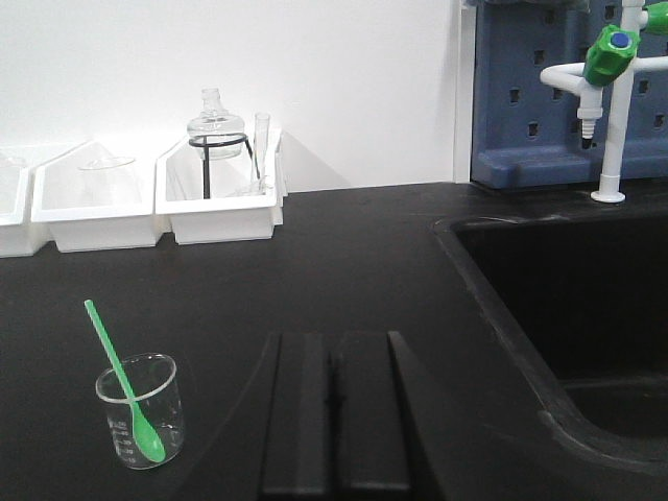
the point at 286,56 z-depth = 81.3 cm
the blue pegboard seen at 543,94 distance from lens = 81.9 cm
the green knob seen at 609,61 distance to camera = 49.4 cm
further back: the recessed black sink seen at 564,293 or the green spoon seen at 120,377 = the recessed black sink
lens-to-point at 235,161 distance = 72.2 cm
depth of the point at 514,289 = 73.1 cm
